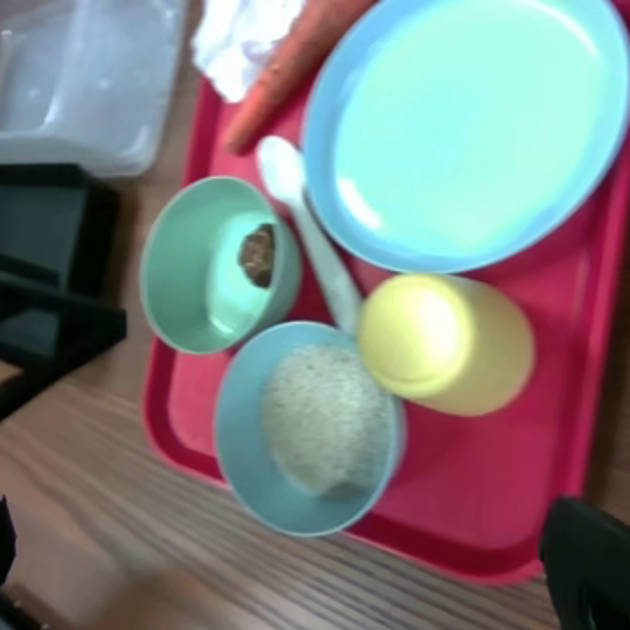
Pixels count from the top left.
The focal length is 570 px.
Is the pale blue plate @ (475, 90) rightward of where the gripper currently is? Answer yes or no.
yes
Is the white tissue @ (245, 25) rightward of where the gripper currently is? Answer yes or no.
no
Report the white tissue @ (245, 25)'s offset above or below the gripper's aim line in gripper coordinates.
up by 9.2 cm
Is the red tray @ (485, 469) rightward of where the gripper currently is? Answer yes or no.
yes
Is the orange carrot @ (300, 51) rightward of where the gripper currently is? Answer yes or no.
yes
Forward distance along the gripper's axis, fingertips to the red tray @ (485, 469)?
about 17.2 cm
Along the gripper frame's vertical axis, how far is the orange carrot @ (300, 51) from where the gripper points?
up by 7.4 cm
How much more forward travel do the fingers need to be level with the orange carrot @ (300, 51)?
about 34.5 cm
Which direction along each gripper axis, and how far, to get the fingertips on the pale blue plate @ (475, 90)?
right by 11.7 cm, up by 5.3 cm and forward by 28.7 cm
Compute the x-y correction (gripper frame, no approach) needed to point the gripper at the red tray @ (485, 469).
right by 11.4 cm and down by 13.2 cm
